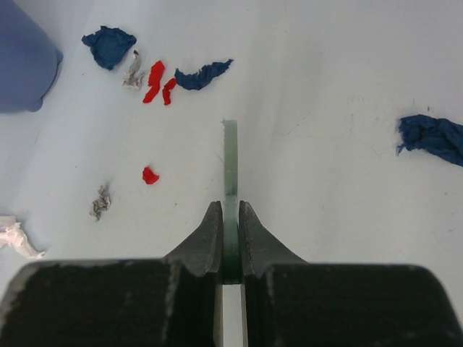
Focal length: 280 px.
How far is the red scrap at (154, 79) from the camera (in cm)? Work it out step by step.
Real span: about 8.2 cm
Edge pixels: (149, 102), (160, 60)
Span in pixels = sqrt((160 - 149)^2 + (102 - 60)^2) = 43 px
Distance from the camera = focal length * real span / span in pixels = 280 * 8.2 / 43 = 53.4 cm
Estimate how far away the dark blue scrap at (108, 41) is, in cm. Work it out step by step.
Real span: about 7.8 cm
Edge pixels: (94, 57), (121, 29)
Span in pixels = sqrt((121 - 94)^2 + (57 - 29)^2) = 39 px
Distance from the camera = focal length * real span / span in pixels = 280 * 7.8 / 39 = 56.0 cm
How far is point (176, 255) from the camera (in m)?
0.081
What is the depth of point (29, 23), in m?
0.514
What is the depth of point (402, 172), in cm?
39.5
